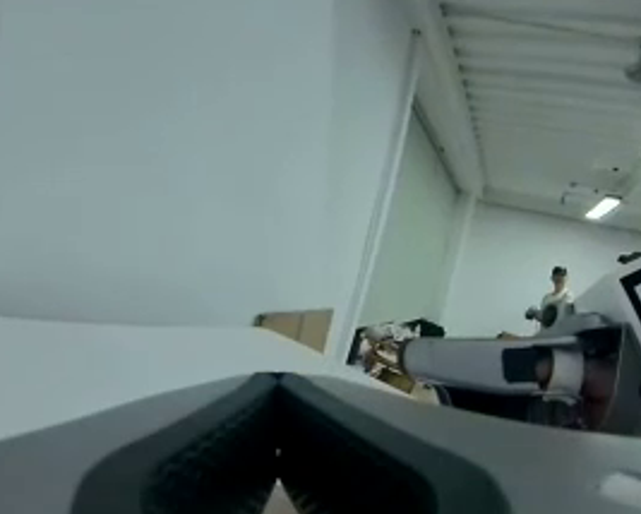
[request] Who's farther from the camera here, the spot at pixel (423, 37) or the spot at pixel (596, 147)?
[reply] the spot at pixel (596, 147)
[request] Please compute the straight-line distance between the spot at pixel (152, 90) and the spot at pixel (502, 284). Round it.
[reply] about 198 inches
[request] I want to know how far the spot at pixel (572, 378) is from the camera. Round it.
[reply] about 8 inches
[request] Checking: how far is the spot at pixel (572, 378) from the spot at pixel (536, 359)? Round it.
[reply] about 1 inch
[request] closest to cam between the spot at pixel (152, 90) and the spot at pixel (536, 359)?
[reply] the spot at pixel (536, 359)
